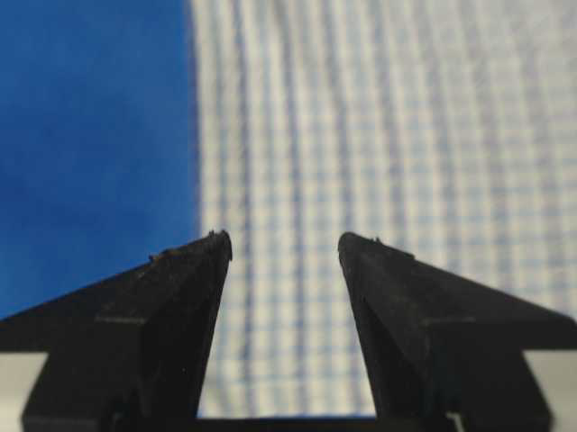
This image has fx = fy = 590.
[request] what is distance of the towel at <361, 135> to the camera
[centimetres] A rough figure will do. Write numbers in words.
[reply] Thirty-two centimetres.
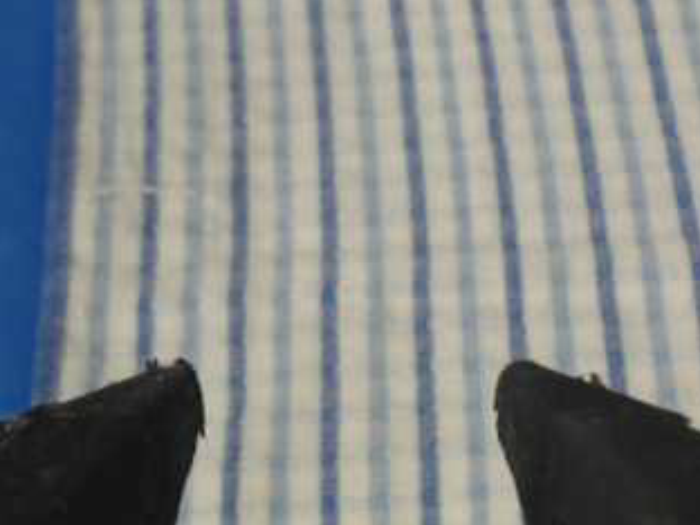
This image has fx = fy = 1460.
[request] what is distance of the towel at <487, 180> to the camera
[centimetres] A rough figure will do. Write numbers in words.
[reply] Forty-four centimetres.
